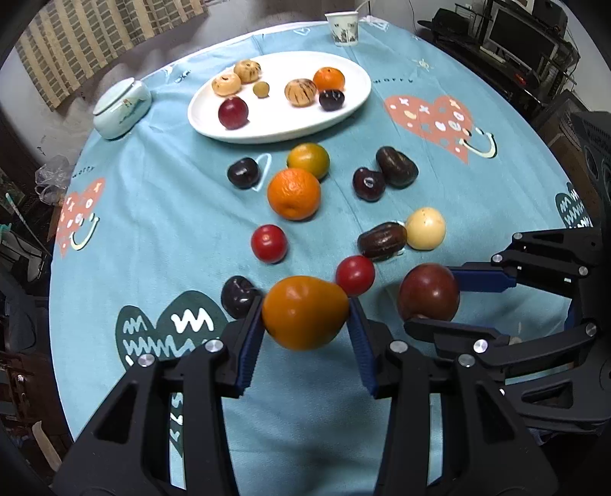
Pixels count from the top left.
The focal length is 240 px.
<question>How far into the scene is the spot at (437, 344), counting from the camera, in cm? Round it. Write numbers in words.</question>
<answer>Nine centimetres.</answer>
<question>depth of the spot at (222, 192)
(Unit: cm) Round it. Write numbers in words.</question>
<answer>Twenty-three centimetres.</answer>
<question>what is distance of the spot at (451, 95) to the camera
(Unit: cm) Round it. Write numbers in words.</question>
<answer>Twenty-eight centimetres.</answer>
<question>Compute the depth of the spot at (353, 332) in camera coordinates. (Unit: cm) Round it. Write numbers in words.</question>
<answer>Ten centimetres.</answer>
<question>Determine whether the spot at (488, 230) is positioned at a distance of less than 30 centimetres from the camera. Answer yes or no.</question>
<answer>Yes.</answer>
